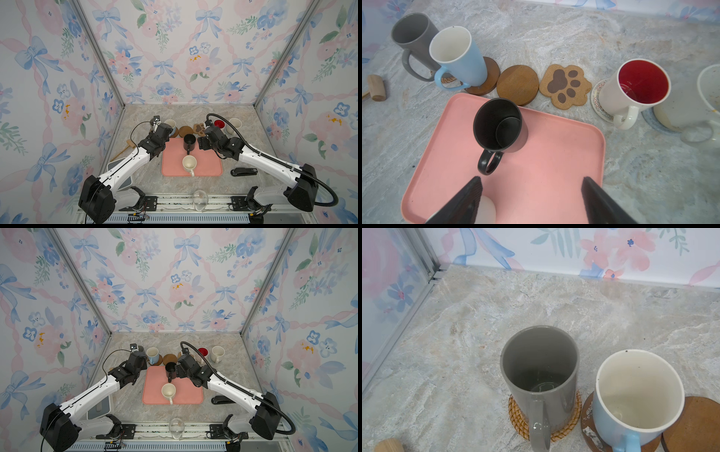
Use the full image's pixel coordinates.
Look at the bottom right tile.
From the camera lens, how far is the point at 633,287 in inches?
17.75

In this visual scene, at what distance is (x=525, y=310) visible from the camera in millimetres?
443

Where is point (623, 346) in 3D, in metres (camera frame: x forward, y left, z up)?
(0.366, -0.142, -0.012)

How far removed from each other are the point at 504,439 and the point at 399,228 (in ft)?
1.512

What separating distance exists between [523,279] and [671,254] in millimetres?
301

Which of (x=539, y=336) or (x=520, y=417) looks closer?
(x=539, y=336)

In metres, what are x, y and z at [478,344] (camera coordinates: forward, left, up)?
(0.402, 0.106, -0.012)

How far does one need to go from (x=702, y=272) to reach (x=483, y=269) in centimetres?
46.1

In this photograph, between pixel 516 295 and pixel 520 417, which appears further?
pixel 516 295

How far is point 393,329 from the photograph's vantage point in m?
0.514

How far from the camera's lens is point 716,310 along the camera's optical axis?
39.3cm

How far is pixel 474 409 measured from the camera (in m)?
0.327

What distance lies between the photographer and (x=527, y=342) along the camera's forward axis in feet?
0.829

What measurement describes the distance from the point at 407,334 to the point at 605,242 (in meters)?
0.409

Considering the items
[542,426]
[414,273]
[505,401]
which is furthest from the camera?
[414,273]

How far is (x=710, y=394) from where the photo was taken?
0.296 m

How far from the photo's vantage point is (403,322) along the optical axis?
49.7cm
